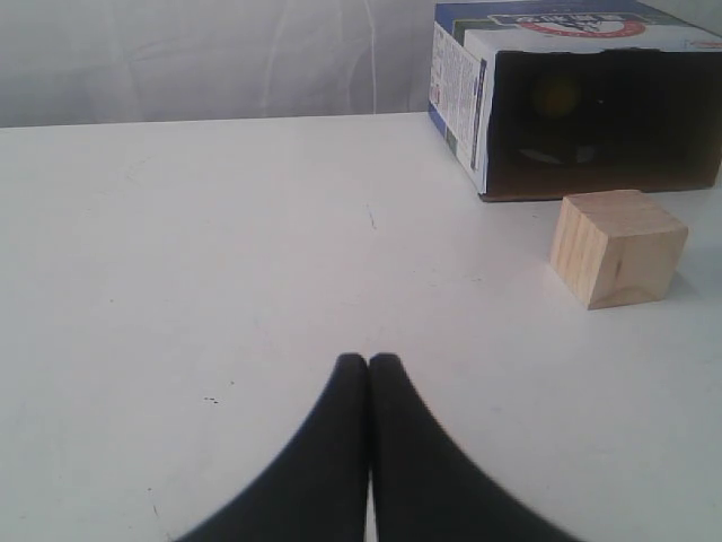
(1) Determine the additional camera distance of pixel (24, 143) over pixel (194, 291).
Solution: 21.4 cm.
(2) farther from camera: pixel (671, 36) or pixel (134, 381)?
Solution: Pixel (671, 36).
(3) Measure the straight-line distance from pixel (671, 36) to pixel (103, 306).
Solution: 50.2 cm.
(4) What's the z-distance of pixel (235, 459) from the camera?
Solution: 27.8 cm.
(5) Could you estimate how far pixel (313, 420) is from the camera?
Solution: 8.8 cm.
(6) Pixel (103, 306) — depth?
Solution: 37.5 cm.
